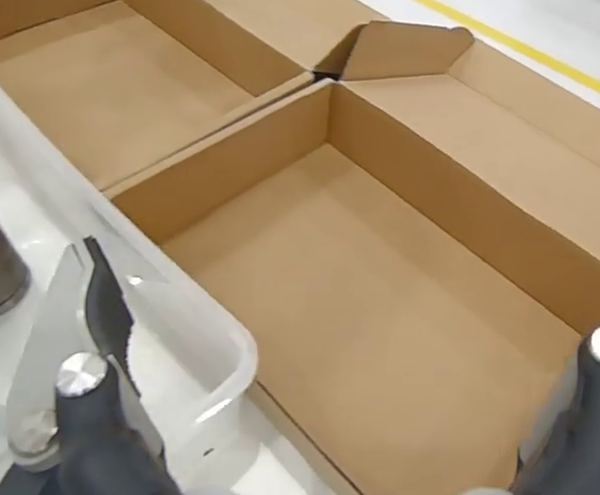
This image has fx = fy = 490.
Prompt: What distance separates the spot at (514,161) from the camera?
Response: The depth at the spot at (514,161) is 40.0 centimeters.

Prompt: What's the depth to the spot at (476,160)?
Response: The distance between the lens and the spot at (476,160) is 37.3 centimeters.

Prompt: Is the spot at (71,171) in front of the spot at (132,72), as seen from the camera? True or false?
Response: true

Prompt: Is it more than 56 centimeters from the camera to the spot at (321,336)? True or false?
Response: false

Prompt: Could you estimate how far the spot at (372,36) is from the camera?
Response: The image puts the spot at (372,36) at a depth of 41.4 centimeters.

